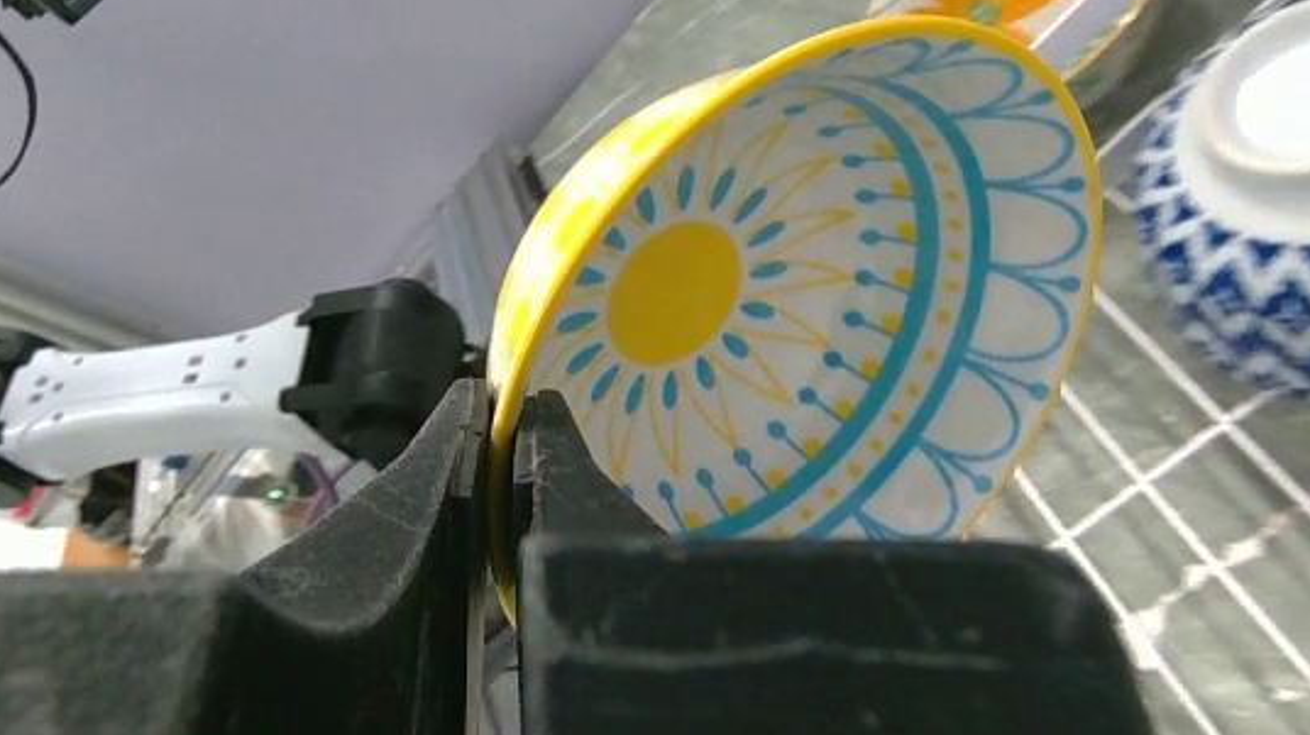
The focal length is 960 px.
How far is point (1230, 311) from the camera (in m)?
0.237
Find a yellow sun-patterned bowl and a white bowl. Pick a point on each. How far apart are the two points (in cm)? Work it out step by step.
Yellow sun-patterned bowl: pixel (802, 294), depth ≈ 18.8 cm
White bowl: pixel (1225, 159), depth ≈ 23.0 cm
Gap across the image ≈ 11.8 cm
Depth gap = 23.0 − 18.8 = 4.2 cm
Distance = √(gap across the image² + depth gap²) = √(11.8² + 4.2²) = 12.5 cm
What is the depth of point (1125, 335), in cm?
32.8
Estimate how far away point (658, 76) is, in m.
0.626
